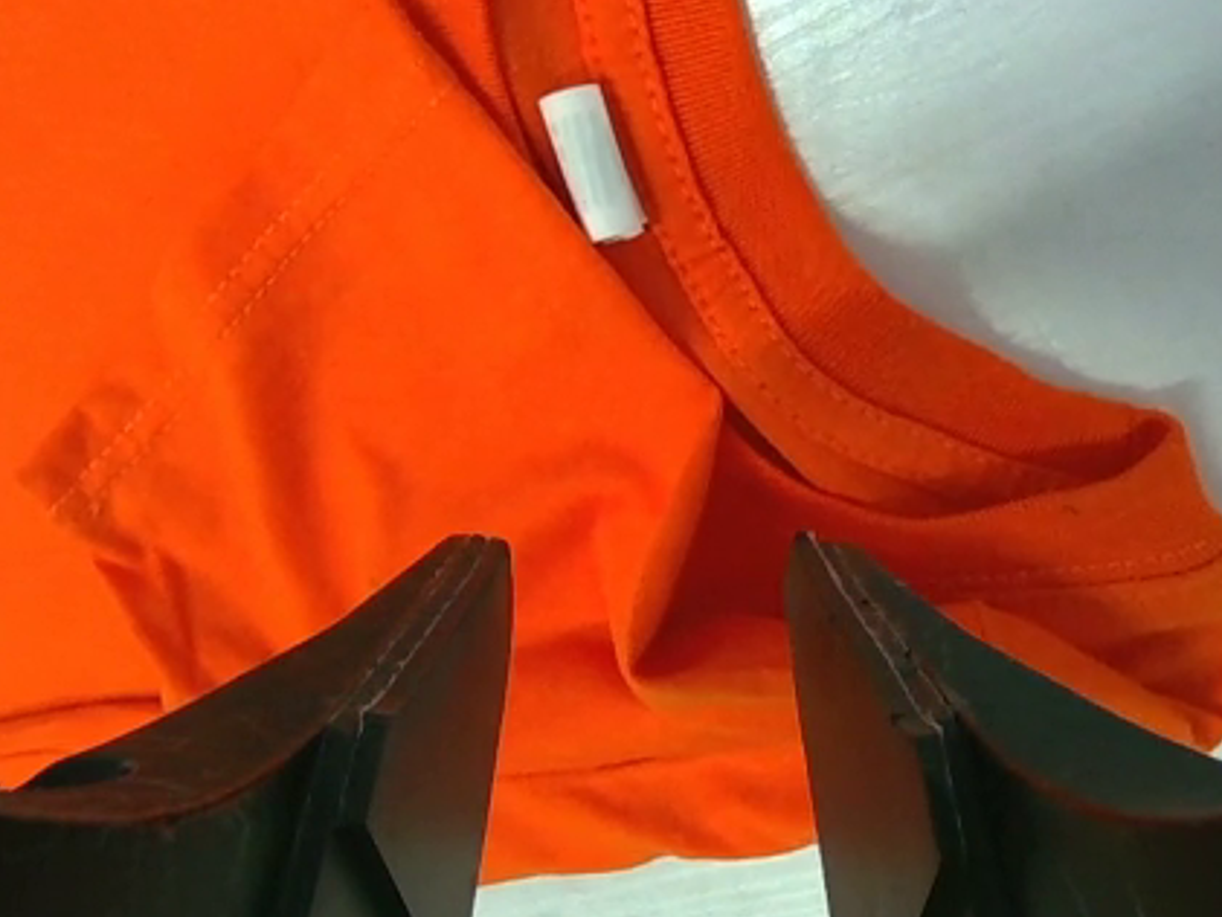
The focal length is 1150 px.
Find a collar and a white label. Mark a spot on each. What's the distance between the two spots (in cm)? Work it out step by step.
Collar: at (686, 268), depth ≈ 19.6 cm
White label: at (590, 163), depth ≈ 19.0 cm
Difference across the image ≈ 2.3 cm
Depth difference = 19.6 - 19.0 = 0.6 cm
Straight-line distance = √(difference across the image² + depth difference²) = √(2.3² + 0.6²) = 2.4 cm
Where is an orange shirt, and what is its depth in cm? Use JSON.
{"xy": [163, 149], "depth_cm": 22.5}
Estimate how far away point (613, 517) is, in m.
0.220
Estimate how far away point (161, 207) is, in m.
0.231
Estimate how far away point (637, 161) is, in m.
0.194
